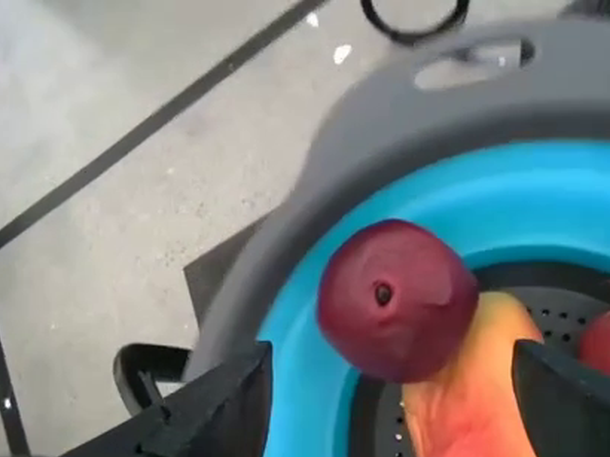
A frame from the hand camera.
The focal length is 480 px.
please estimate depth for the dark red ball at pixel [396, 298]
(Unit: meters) Its depth is about 0.123 meters.
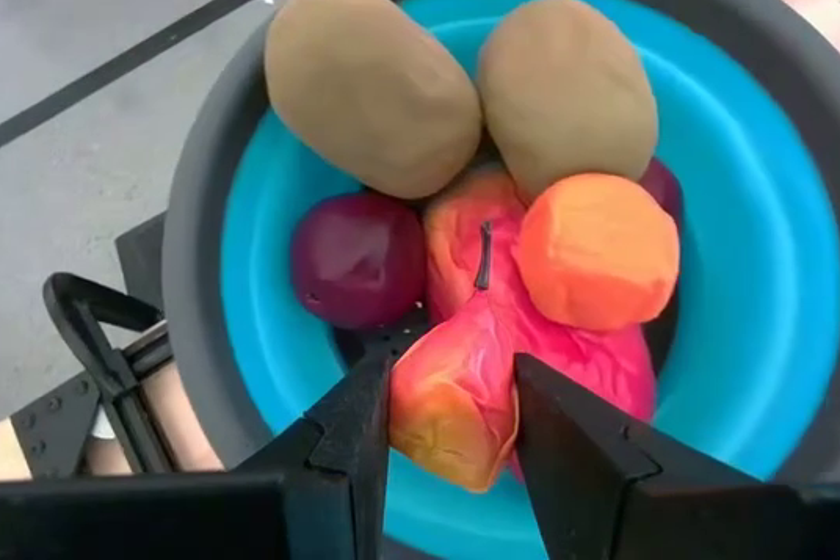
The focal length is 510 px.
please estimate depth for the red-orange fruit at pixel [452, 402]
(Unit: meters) Its depth is about 0.088 meters.
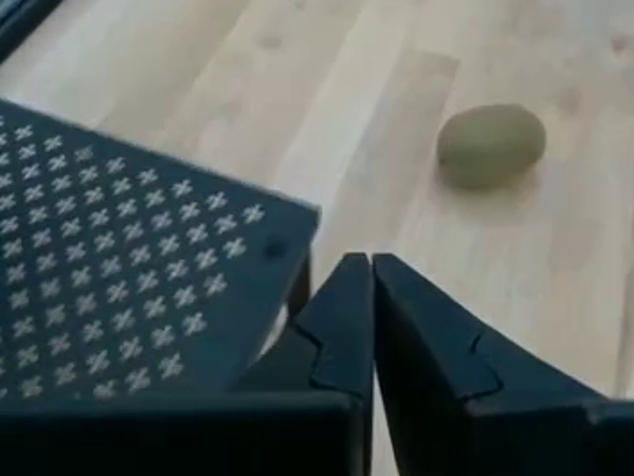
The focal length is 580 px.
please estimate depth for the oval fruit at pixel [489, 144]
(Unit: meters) Its depth is about 0.364 meters.
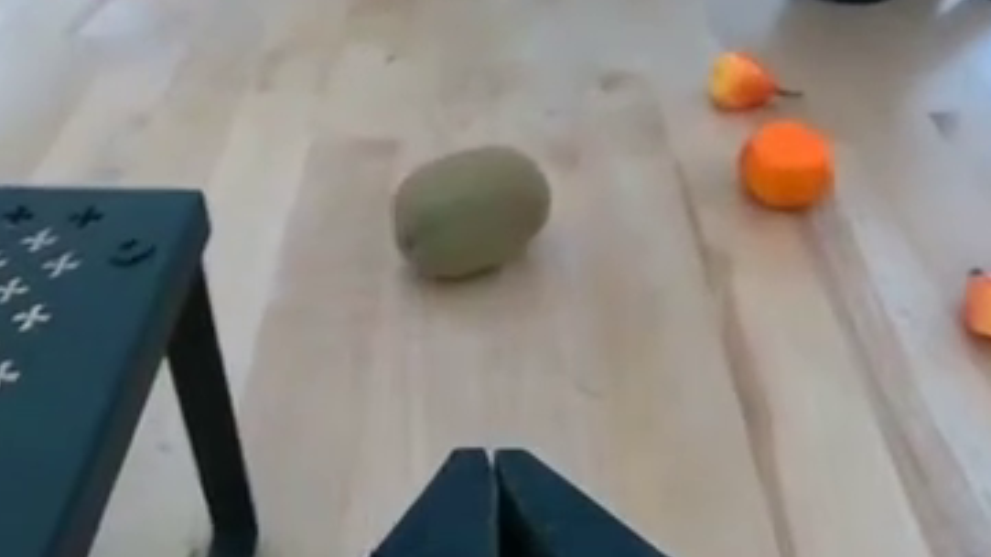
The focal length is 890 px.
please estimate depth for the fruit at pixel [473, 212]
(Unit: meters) Its depth is about 0.362 meters.
